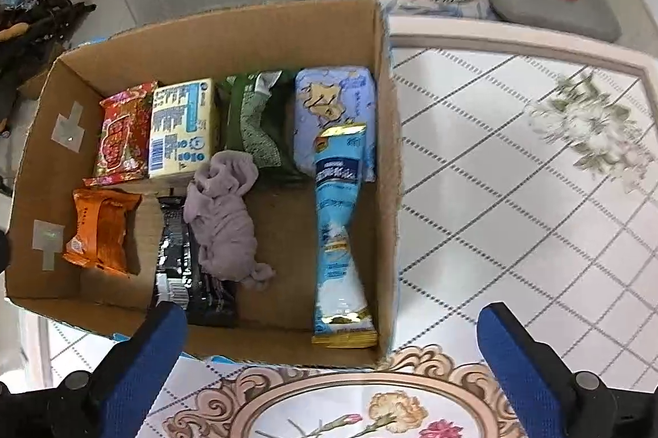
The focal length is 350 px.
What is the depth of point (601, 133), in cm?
28.8
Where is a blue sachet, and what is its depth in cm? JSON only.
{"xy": [342, 234], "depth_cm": 22.5}
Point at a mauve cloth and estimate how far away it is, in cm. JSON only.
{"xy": [223, 217], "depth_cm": 24.1}
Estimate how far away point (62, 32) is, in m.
1.184
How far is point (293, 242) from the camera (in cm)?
28.5
